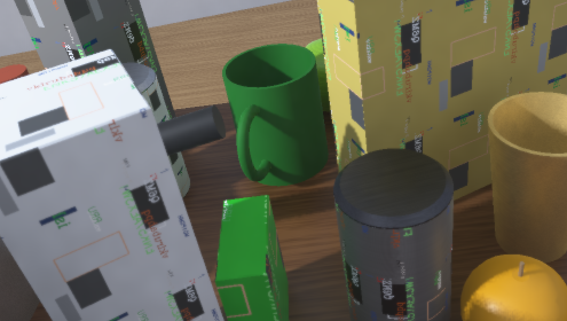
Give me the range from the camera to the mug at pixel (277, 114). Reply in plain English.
Maybe 18.2 inches.
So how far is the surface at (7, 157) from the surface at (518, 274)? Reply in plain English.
The distance is about 10.5 inches.
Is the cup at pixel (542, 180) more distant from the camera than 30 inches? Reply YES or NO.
NO
